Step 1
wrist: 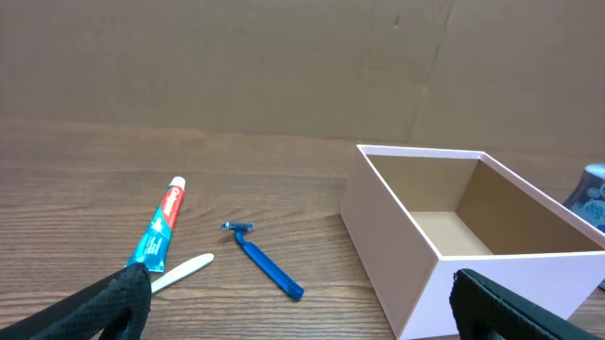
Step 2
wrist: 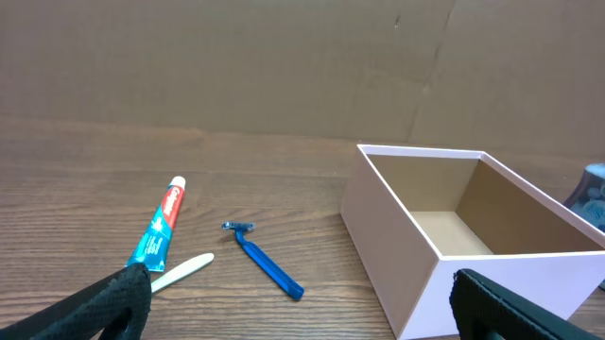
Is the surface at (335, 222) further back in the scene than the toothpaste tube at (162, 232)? Yes
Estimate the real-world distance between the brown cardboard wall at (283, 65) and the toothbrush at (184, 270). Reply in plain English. Approximately 39.6 cm.
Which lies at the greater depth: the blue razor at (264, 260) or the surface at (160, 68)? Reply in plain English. It would be the surface at (160, 68).
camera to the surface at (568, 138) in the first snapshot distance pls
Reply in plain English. Looks like 74.9 cm.
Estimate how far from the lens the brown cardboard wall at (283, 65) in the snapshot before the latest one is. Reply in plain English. It's about 55.4 cm away.
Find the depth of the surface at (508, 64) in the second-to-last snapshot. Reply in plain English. Roughly 62.2 cm from the viewpoint.
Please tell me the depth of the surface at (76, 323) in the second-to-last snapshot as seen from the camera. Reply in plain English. About 6.5 cm from the camera.
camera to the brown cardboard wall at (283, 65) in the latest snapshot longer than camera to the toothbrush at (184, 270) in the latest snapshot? Yes
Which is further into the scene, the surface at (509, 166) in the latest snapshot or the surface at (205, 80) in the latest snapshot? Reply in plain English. The more distant is the surface at (509, 166) in the latest snapshot.
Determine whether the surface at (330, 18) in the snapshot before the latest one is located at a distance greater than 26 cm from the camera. Yes
